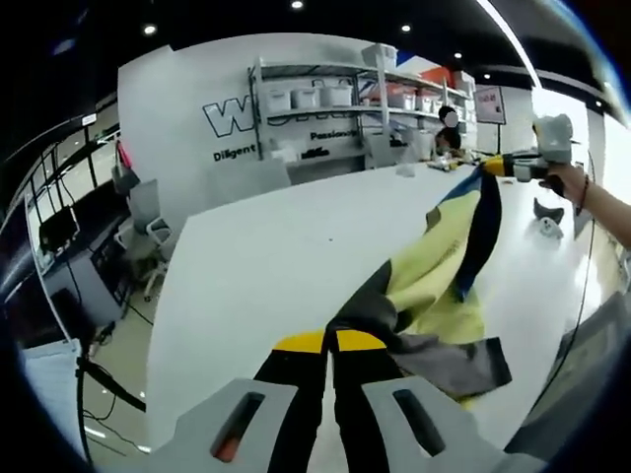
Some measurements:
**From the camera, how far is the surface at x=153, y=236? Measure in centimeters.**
129.6cm.

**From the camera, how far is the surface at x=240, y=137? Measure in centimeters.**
222.7cm.

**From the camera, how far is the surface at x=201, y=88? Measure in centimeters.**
171.4cm.

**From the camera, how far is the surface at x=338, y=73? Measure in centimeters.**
224.7cm.

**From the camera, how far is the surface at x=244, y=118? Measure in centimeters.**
215.1cm.

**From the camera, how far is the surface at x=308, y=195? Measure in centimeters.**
89.6cm.

